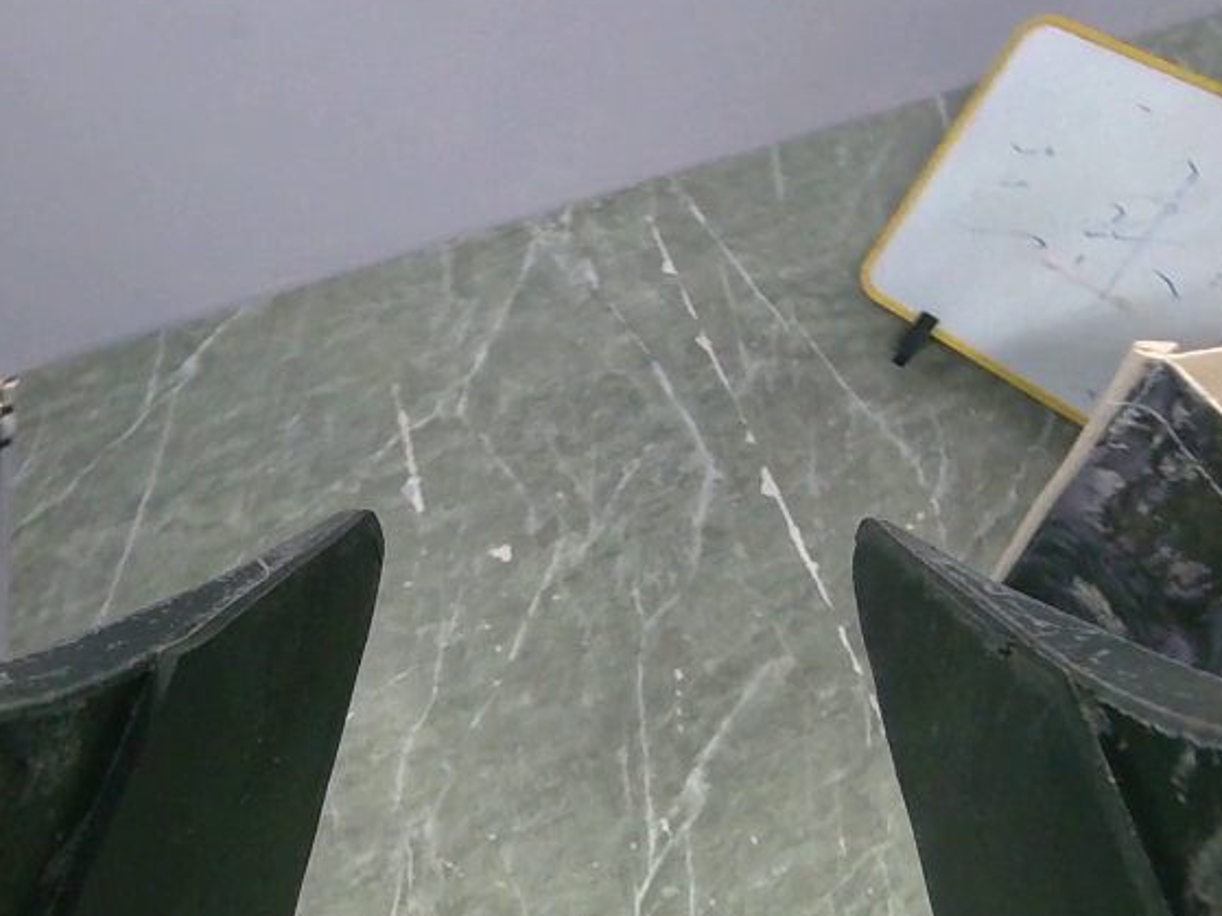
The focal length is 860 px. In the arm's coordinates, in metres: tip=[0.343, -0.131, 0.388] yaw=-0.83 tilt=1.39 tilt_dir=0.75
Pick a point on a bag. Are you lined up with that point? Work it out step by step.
Bag: pixel (1216, 523)
Going straight down, the gripper lands at: (672, 800)
Gap right in the image ≈ 0.179 m
Gap up in the image ≈ 0.053 m
Image right, in the arm's axes = (cos(yaw), sin(yaw)) = (cos(-0.83), sin(-0.83)) = (0.675, -0.738)
Image up, in the arm's axes = (-sin(yaw), cos(yaw)) = (0.738, 0.675)
Move = gap right × image right + gap up × image up = 0.179 × (0.675, -0.738) + 0.053 × (0.738, 0.675) = (0.160, -0.096) m
New position = tip + move = (0.343, -0.131) + (0.160, -0.096) = (0.503, -0.227) m
Distance to move = √(0.160² + (-0.096)²) = 0.187 m
Lined up (within 0.02 m)? 0.187 ≥ 0.02, so no
